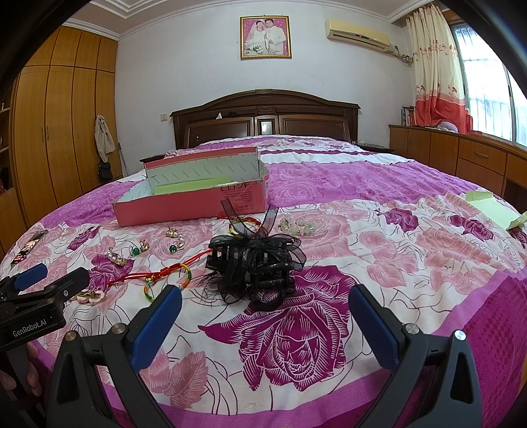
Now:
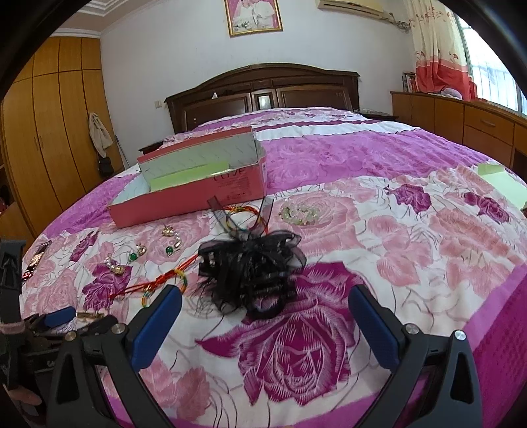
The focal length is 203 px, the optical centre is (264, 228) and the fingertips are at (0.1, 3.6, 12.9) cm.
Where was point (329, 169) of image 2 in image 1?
[325, 192]
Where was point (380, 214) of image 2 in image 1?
[370, 230]
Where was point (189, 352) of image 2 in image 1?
[191, 337]
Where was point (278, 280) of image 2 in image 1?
[281, 274]
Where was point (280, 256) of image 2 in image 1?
[283, 254]
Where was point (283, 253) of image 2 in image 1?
[285, 253]
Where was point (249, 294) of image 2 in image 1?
[255, 283]
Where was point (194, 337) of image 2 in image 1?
[197, 324]
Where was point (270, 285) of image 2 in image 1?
[274, 277]
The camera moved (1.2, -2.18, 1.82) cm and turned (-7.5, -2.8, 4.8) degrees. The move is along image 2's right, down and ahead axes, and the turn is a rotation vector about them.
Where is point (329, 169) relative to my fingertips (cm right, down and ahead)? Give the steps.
Same point in image 1: (325, 192)
Lens distortion: too large to triangulate
Depth by eye: about 32.2 cm
Right of the camera: about 11.1 cm
Down from the camera: about -10.1 cm
From the fingertips = (right, down, depth) - fingertips = (11.1, -10.1, 32.2) - (0.1, 3.6, 12.9) = (11.0, -13.7, 19.3) cm
Between the fingers? no
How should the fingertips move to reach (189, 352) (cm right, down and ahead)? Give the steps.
Same point in image 1: (191, 337)
Lens distortion: too large to triangulate
Depth by eye: about 11.4 cm
Right of the camera: about -5.2 cm
Down from the camera: about 8.6 cm
From the fingertips = (right, down, depth) - fingertips = (-5.2, 8.6, 11.4) - (0.1, 3.6, 12.9) = (-5.3, 5.0, -1.5) cm
Between the fingers? no
